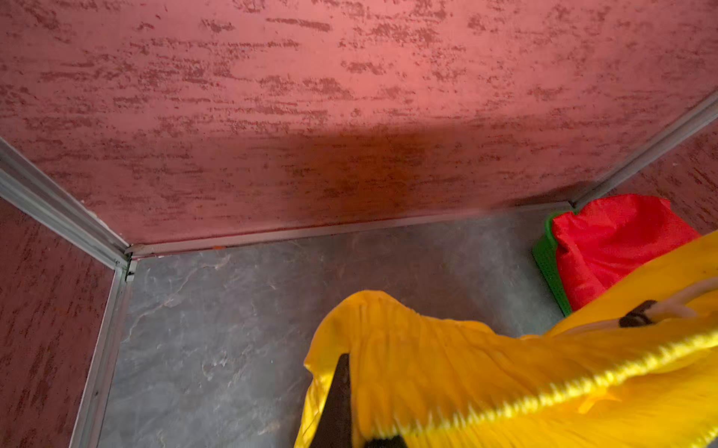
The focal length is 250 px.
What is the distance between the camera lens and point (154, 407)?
37.9 centimetres

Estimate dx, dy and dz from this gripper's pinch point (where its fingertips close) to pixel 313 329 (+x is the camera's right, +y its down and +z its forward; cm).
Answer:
(-7.9, 13.5, 37.4)

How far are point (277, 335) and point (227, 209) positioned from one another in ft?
0.784

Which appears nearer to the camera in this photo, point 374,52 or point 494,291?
point 374,52

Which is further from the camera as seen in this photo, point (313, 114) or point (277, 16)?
point (313, 114)

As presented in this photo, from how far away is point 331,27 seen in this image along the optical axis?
10.59 inches

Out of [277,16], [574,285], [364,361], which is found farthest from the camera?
[574,285]

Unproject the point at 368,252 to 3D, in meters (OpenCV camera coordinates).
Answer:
(0.026, 0.065, 0.569)

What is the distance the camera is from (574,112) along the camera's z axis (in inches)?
18.14

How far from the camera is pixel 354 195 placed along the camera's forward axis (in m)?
0.530

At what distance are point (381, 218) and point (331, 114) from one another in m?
0.316

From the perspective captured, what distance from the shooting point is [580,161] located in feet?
2.016

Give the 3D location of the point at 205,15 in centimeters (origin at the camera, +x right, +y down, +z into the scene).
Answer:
(-14.5, -18.5, 24.1)

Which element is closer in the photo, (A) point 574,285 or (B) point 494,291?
(A) point 574,285

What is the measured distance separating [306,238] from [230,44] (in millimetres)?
364

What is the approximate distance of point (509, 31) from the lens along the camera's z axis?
31.0cm

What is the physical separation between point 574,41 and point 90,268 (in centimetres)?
83.0

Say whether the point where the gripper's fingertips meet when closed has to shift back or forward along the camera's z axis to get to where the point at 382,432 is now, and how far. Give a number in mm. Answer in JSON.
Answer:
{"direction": "back", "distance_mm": 34}

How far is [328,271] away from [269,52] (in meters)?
0.374

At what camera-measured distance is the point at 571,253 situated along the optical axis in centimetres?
49.2

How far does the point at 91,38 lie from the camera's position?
0.782ft

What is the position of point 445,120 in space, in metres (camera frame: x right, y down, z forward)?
(0.145, -0.154, 0.409)

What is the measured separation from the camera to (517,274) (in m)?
0.604

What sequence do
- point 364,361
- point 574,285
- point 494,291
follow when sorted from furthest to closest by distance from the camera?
point 494,291 → point 574,285 → point 364,361

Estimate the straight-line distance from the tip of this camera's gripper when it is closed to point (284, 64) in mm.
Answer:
306

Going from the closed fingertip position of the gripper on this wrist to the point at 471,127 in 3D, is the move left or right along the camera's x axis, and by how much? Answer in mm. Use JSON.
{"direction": "right", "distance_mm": 198}

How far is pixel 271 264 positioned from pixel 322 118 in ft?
0.983
